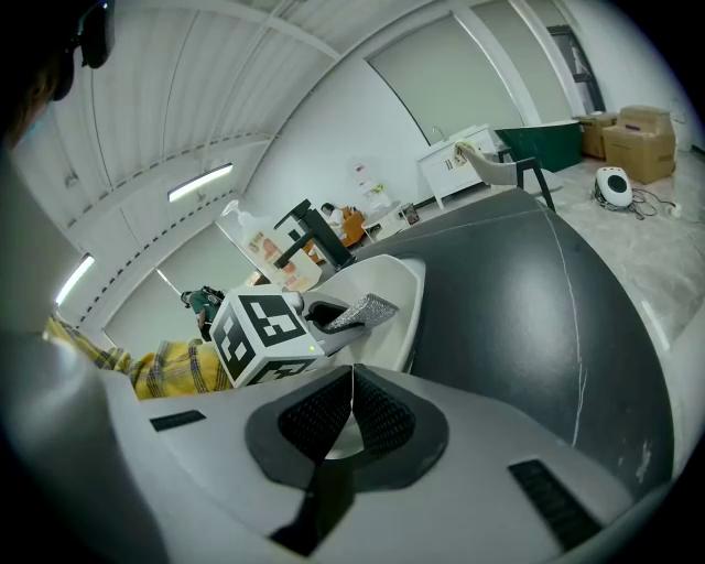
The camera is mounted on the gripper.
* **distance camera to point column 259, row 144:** 245.2 cm.
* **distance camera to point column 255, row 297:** 13.7 cm.
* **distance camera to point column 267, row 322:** 12.8 cm.
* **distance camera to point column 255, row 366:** 10.5 cm.
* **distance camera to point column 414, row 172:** 224.1 cm.
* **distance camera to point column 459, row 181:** 179.6 cm.
